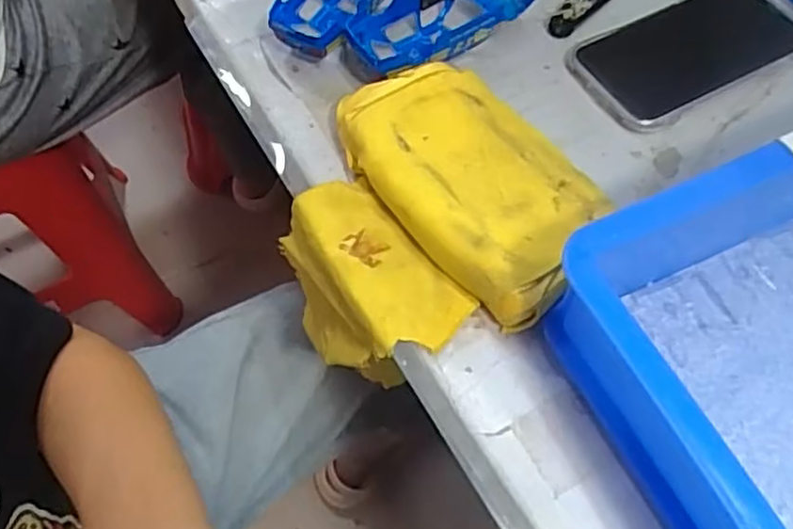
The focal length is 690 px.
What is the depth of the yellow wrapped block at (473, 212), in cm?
40.2
